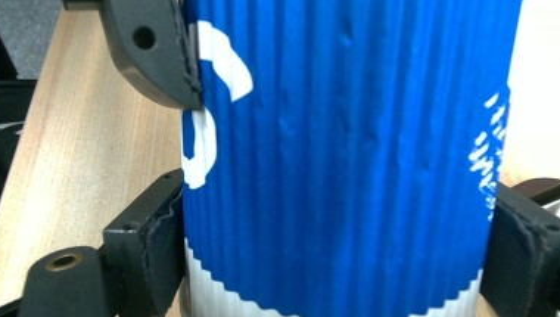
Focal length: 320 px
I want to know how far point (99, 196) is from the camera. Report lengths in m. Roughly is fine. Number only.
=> 0.15
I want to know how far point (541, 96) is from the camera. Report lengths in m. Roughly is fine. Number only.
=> 0.23
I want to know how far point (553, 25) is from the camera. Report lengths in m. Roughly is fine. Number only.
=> 0.27
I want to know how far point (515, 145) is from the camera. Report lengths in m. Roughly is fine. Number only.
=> 0.20
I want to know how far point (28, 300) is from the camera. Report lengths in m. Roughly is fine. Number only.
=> 0.05
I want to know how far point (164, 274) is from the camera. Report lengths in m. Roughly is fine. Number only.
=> 0.07
